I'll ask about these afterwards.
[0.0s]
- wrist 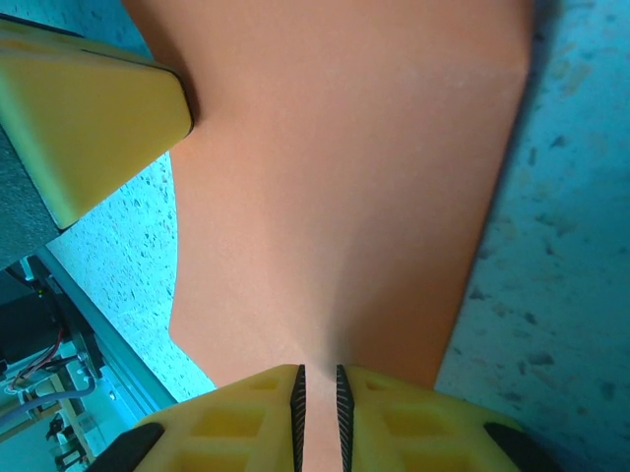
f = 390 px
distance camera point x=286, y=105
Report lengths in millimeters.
About 76 millimetres
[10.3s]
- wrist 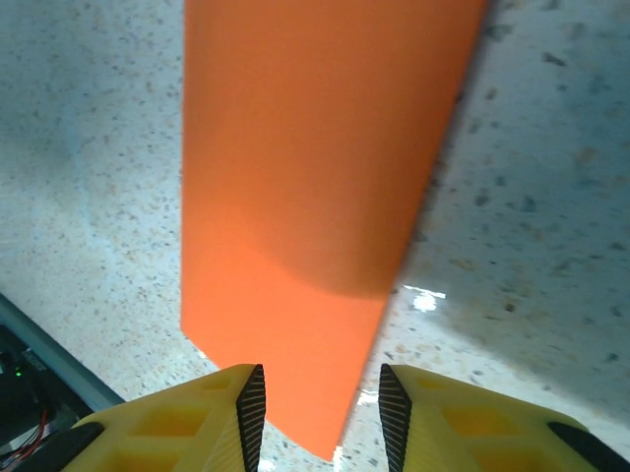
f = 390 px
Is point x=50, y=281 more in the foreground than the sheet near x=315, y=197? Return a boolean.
False
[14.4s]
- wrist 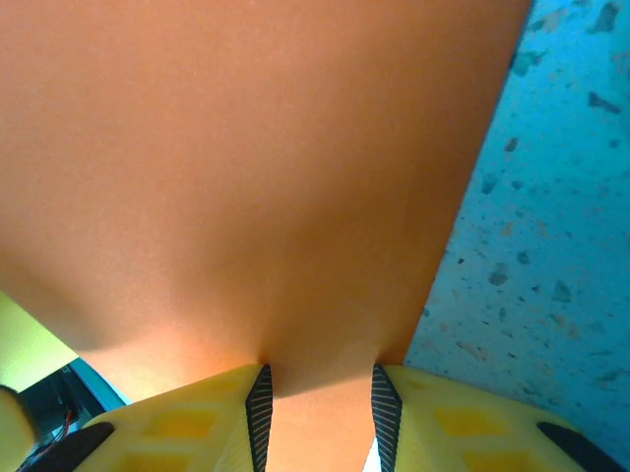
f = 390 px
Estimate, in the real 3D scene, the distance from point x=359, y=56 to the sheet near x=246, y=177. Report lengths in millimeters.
About 32 millimetres
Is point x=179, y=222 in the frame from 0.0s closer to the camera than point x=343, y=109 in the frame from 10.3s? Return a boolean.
False
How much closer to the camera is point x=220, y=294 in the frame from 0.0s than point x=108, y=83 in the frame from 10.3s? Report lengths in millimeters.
33 millimetres
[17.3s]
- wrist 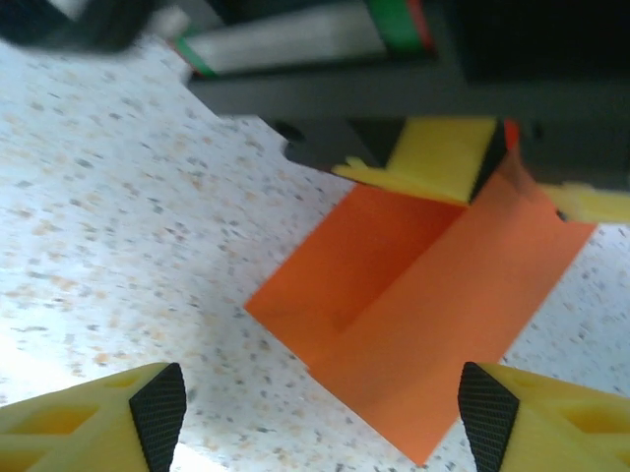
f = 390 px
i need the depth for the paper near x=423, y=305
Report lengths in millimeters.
About 157 millimetres
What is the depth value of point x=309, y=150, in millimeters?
About 77 millimetres
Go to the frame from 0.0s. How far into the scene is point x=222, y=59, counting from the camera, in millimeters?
About 84 millimetres
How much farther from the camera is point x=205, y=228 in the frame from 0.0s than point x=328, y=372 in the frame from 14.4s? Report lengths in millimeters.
23 millimetres
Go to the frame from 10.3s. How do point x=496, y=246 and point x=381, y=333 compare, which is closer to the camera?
Point x=496, y=246
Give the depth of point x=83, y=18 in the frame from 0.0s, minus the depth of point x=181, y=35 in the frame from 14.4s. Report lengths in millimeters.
62 millimetres
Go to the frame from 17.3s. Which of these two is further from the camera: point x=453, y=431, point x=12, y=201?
Point x=453, y=431
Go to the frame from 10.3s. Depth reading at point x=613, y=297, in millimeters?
About 79 millimetres
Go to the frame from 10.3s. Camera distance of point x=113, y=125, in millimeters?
About 171 millimetres
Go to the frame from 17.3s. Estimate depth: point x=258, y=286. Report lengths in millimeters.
About 144 millimetres
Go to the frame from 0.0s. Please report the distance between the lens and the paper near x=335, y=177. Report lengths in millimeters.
About 73 millimetres
